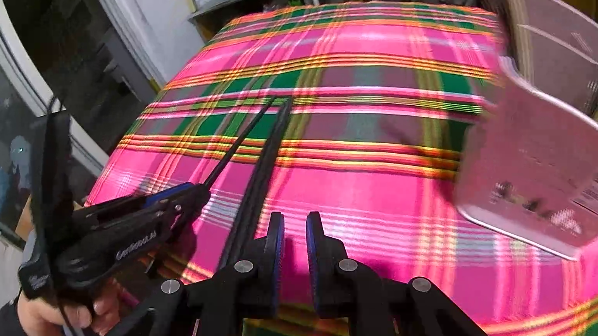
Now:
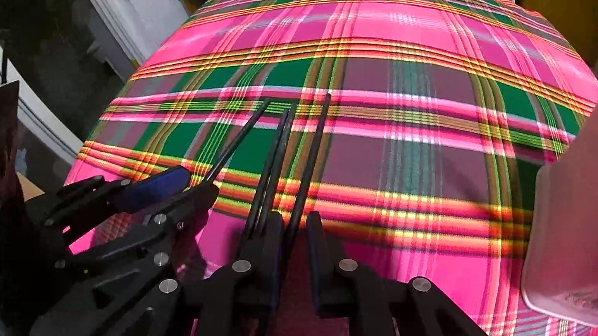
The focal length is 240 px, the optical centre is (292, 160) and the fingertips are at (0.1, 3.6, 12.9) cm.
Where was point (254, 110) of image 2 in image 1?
[263, 103]
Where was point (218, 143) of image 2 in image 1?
[238, 124]
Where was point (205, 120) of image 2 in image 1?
[228, 112]
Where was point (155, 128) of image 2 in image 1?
[190, 120]
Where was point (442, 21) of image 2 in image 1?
[404, 35]
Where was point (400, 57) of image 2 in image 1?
[364, 63]
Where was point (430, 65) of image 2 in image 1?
[385, 66]
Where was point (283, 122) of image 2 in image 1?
[282, 108]
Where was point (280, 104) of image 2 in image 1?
[280, 99]
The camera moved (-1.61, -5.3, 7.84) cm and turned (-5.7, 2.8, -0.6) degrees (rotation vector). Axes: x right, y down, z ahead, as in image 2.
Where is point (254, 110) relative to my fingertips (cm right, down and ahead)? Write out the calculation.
Same point in image 1: (263, 103)
Lens distortion: small
With the camera's turn undone = (263, 103) rotated by (5.7, -2.8, 0.6) degrees = (251, 76)
Disparity in y = 76 - 110 = -34 px
Pixels from centre = 76 - 160 = -84 px
Depth = (focal length × move down - pixels from centre × move ahead) / disparity = (240 × (-5.3) - (-84) × 7.84) / (-34) = (-1272 - (-658.56)) / (-34) = -613.44 / (-34) = 18.0 cm
Right of the camera ≈ -2.9 cm
Down from the camera ≈ -3.9 cm
Offset = (right, down, depth) - fingertips = (-2.9, -3.9, 18.0) - (0.1, 3.6, 12.9) = (-3.0, -7.5, 5.1) cm
Between the fingers? no
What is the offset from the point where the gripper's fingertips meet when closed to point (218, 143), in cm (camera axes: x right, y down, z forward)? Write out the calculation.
Same point in image 1: (238, 124)
Lens distortion: small
With the camera's turn undone = (238, 124) rotated by (5.7, -2.8, 0.6) degrees = (225, 98)
Disparity in y = 98 - 143 = -45 px
Pixels from centre = 98 - 160 = -62 px
Depth = (focal length × move down - pixels from centre × move ahead) / disparity = (240 × (-5.3) - (-62) × 7.84) / (-45) = (-1272 - (-486.08)) / (-45) = -785.92 / (-45) = 17.5 cm
Right of the camera ≈ -5.5 cm
Down from the camera ≈ -1.3 cm
Offset = (right, down, depth) - fingertips = (-5.5, -1.3, 17.5) - (0.1, 3.6, 12.9) = (-5.6, -4.9, 4.6) cm
Between the fingers? no
